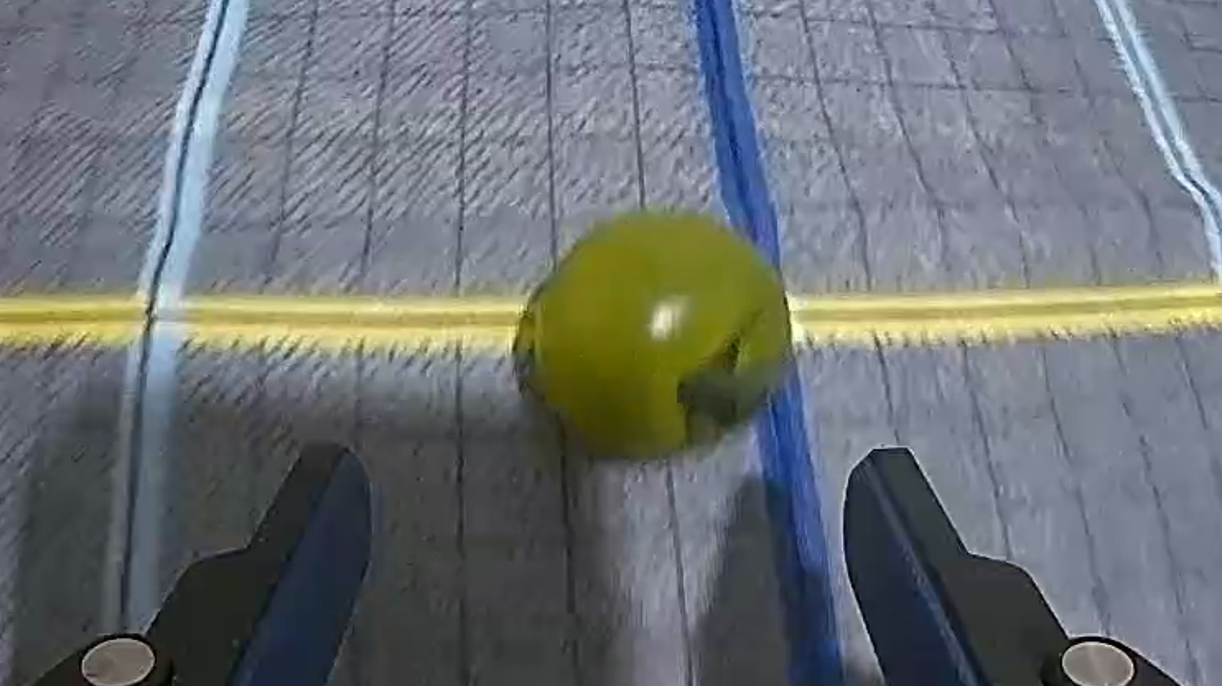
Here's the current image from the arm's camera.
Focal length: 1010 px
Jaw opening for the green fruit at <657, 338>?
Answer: ~3.6 cm
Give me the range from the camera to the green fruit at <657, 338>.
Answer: ~13.3 cm
